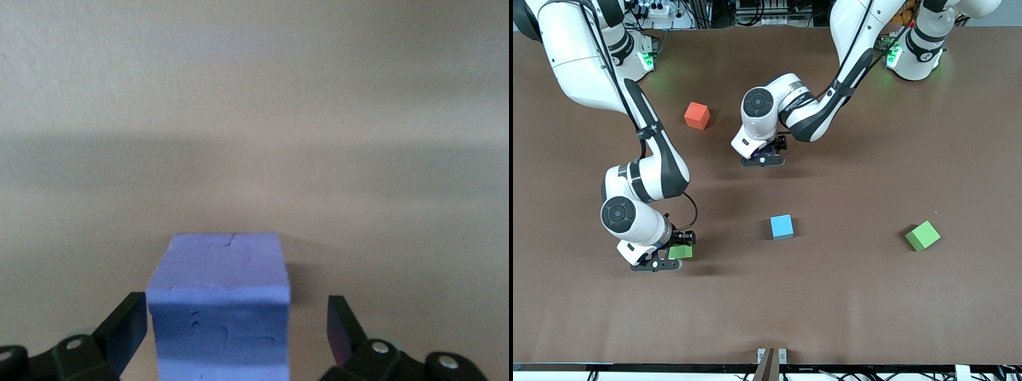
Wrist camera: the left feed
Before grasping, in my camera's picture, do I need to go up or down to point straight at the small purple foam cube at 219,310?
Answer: It's up.
